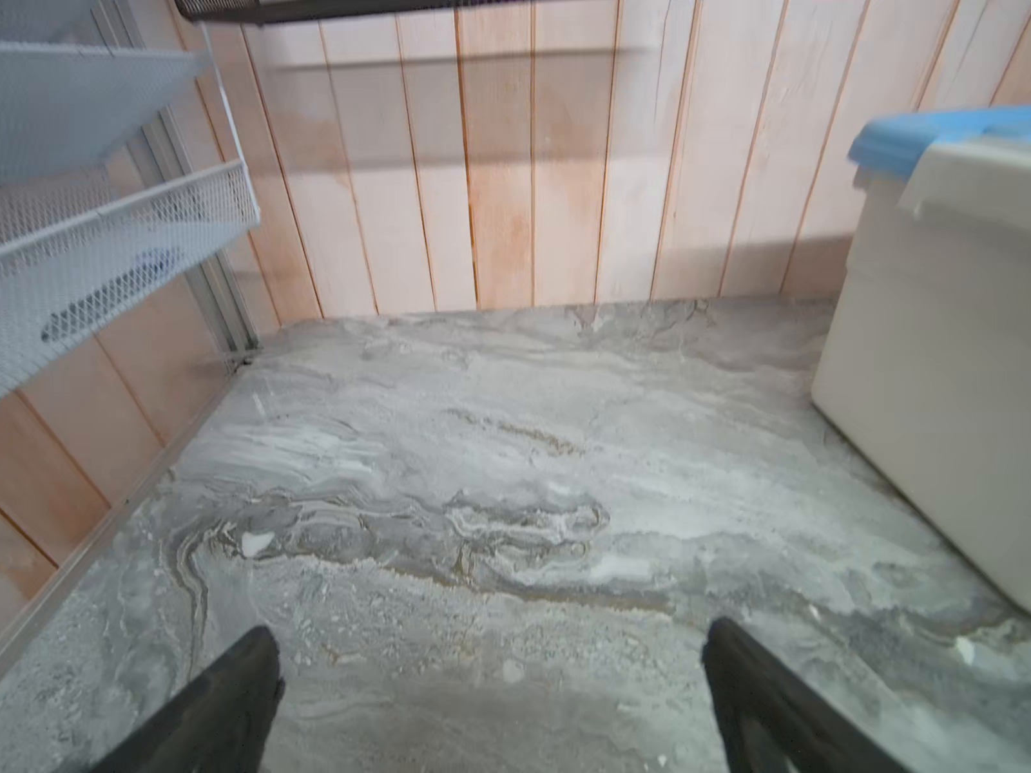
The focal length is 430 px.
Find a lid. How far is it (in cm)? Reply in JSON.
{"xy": [899, 133], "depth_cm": 23.5}
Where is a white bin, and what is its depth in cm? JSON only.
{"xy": [968, 382], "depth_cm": 22.0}
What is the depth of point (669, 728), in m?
0.190
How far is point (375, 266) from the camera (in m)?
0.489
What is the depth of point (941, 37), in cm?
38.0
